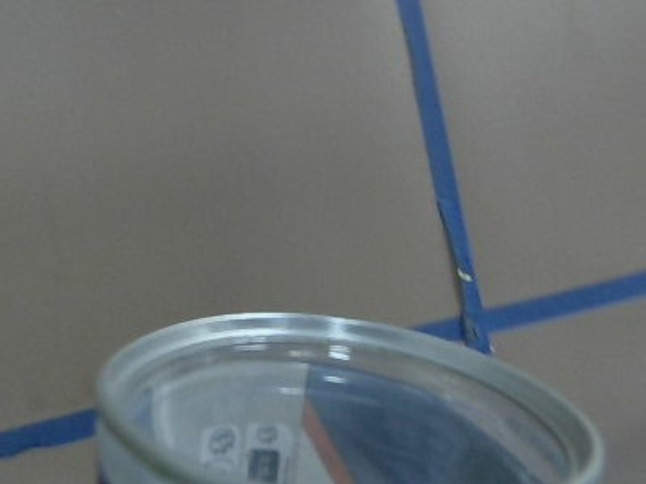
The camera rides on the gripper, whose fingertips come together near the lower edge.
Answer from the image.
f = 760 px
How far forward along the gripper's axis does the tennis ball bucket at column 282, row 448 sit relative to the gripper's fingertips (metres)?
0.013
